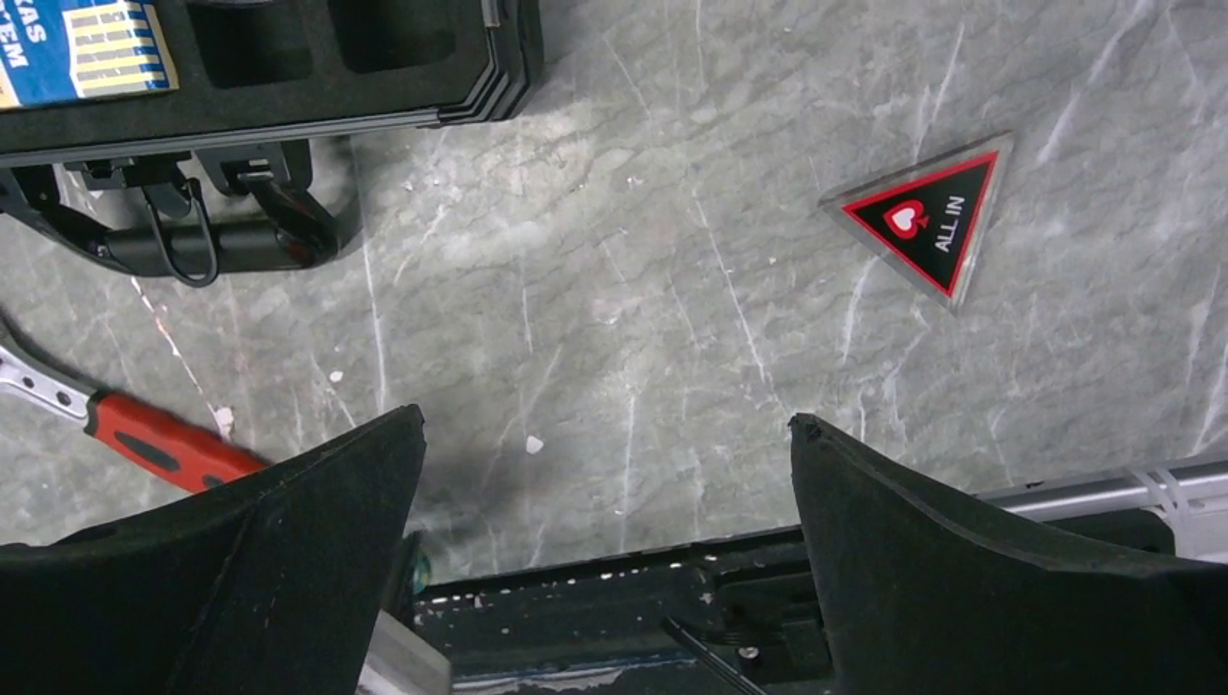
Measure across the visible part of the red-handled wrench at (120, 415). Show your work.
Actual span ≈ 2.8 cm
Edge pixels: (106, 443), (130, 397)
Span in the image = √((130 - 106)² + (443 - 397)²) = 52 px
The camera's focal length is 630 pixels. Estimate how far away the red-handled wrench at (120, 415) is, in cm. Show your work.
Depth = focal length · actual span / span in the image = 630 · 2.8 / 52 = 33.9 cm
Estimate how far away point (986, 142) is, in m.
0.223
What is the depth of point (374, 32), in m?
0.215
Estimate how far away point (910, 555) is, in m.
0.084
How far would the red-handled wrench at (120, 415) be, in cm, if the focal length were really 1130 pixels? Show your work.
Depth = focal length · actual span / span in the image = 1130 · 2.8 / 52 = 60.8 cm
